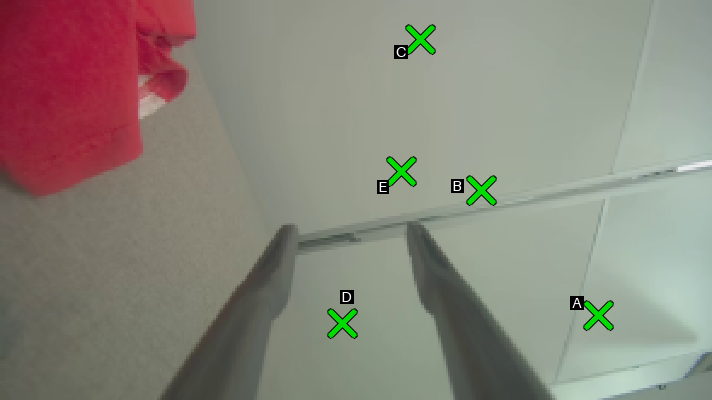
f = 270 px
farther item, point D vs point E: point D
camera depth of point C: 531 mm
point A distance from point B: 675 mm
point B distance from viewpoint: 671 mm
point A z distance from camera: 872 mm
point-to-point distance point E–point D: 520 mm
